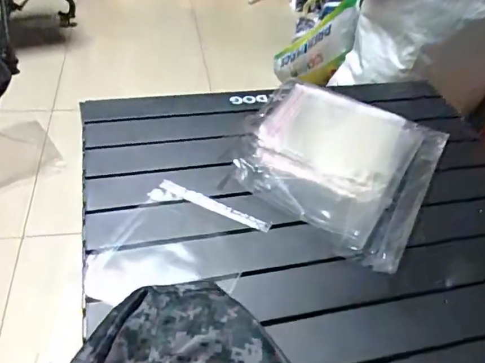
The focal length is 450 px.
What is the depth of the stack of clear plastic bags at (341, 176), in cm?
61.5
